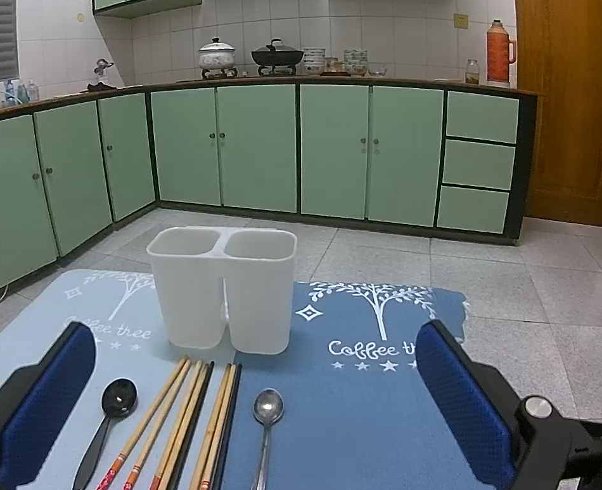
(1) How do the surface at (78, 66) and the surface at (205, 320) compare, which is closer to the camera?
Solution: the surface at (205, 320)
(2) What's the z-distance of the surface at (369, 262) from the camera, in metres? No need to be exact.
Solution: approx. 1.7 m
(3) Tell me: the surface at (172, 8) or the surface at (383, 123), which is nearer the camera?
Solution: the surface at (383, 123)
